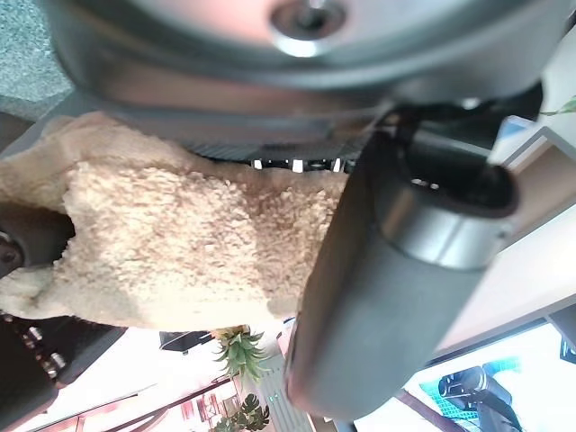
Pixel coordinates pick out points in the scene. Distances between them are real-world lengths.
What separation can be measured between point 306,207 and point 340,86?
0.043 m

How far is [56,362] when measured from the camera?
14.7 centimetres

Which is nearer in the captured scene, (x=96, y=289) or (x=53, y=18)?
(x=53, y=18)

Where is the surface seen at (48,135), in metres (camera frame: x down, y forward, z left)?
(-0.031, 0.092, 0.085)

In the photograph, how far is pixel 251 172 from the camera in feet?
0.293

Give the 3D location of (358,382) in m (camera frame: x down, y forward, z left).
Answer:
(0.043, 0.076, -0.016)

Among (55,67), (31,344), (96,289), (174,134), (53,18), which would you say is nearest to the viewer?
(53,18)

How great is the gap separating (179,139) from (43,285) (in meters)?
0.081

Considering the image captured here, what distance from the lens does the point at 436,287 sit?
0.180 feet

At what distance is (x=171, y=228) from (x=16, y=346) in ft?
0.424

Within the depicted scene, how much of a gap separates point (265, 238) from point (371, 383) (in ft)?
0.172

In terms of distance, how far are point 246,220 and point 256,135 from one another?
0.098 ft

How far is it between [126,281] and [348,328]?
0.239 ft

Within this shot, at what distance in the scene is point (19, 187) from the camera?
0.095 meters

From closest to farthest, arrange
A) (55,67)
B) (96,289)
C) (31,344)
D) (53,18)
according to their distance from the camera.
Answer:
1. (53,18)
2. (96,289)
3. (31,344)
4. (55,67)

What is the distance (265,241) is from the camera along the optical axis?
0.091 m

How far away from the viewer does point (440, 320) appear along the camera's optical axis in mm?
60

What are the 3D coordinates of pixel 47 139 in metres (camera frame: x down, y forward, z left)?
(-0.030, 0.091, 0.085)

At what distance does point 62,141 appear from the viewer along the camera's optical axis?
90mm

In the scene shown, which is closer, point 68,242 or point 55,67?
point 68,242

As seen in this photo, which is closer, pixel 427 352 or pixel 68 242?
pixel 427 352

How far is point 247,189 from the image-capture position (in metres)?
0.089

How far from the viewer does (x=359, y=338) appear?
0.217 ft
